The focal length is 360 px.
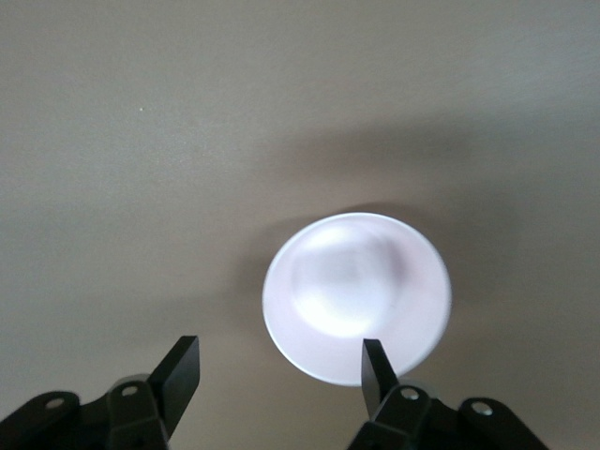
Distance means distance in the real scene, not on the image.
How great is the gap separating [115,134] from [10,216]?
0.10 m

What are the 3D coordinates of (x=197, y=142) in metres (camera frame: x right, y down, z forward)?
(-0.075, -0.061, 0.257)

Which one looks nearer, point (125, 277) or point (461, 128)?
point (461, 128)

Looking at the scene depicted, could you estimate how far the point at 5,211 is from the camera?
0.27 meters

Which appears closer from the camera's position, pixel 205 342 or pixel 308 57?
pixel 308 57

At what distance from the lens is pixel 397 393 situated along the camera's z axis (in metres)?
0.11

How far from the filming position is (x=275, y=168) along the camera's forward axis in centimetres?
26.0

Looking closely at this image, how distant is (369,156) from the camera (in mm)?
258

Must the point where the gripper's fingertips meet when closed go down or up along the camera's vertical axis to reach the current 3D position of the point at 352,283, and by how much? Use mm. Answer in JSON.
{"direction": "up", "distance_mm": 21}

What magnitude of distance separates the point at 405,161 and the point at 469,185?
5.0cm

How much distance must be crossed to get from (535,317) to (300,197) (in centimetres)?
20.7

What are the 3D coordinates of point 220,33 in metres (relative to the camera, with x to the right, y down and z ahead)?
(-0.055, -0.131, 0.242)

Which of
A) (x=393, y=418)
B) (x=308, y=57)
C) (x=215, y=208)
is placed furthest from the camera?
(x=215, y=208)

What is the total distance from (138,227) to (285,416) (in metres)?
0.20

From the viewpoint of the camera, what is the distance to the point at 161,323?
0.29 metres

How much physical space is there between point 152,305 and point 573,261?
0.33 m

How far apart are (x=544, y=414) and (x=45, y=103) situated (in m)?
0.46

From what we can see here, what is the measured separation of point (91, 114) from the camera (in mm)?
254

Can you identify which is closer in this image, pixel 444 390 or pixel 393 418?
pixel 393 418

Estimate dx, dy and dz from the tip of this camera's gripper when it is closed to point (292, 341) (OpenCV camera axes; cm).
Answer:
(0.3, 1.6, 8.9)

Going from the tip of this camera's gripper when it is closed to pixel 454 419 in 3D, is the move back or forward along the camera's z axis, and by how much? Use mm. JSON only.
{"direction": "back", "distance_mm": 59}

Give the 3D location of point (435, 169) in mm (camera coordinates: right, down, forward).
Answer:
(95, -43, 259)

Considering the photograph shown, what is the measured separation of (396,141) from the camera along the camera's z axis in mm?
256

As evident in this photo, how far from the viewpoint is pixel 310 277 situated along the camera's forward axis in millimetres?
272

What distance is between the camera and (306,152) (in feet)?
0.84

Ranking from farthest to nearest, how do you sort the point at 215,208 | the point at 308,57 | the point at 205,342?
the point at 205,342 > the point at 215,208 > the point at 308,57

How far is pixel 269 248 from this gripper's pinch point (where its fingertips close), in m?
0.12
